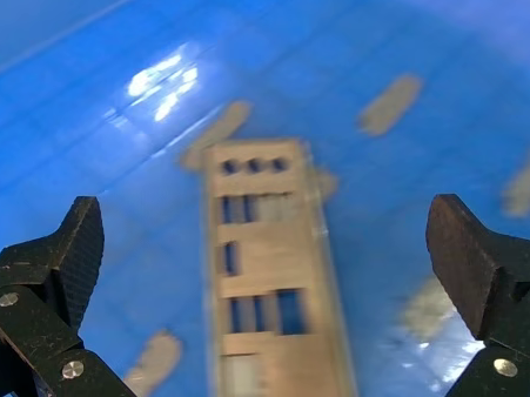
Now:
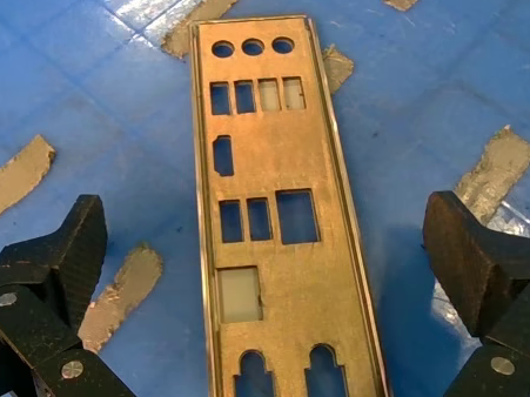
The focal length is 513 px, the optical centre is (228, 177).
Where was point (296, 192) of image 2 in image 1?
[292, 290]
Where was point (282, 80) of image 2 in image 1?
[280, 194]
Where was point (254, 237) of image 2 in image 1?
[256, 329]
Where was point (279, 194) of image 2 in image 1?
[277, 292]
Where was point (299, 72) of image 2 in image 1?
[294, 187]
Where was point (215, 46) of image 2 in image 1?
[225, 164]
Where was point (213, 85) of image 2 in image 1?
[223, 198]
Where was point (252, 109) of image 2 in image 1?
[255, 219]
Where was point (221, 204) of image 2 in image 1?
[228, 300]
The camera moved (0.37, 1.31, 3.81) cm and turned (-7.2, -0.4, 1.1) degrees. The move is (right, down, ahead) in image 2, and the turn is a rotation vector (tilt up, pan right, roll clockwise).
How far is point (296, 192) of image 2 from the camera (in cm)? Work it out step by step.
In image 1: (292, 290)
Lens distortion: small
With the camera's turn undone = (292, 290) rotated by (7.2, 0.4, -1.1) degrees = (296, 223)
Parallax in y = 223 - 192 = 31 px
Pixels from centre = 223 - 177 = 46 px
Depth = (focal length * move down - pixels from centre * move ahead) / parallax = (513 * 1.31 - 46 * 3.81) / 31 = (672.03 - 175.26) / 31 = 496.77 / 31 = 16.0 cm
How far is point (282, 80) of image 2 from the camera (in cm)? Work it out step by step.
In image 1: (280, 194)
Lens distortion: small
With the camera's turn undone = (280, 194) rotated by (7.2, 0.4, -1.1) degrees = (284, 128)
Parallax in y = 128 - 80 = 48 px
Pixels from centre = 128 - 177 = -49 px
Depth = (focal length * move down - pixels from centre * move ahead) / parallax = (513 * 1.31 - (-49) * 3.81) / 48 = (672.03 - (-186.69)) / 48 = 858.72 / 48 = 17.9 cm
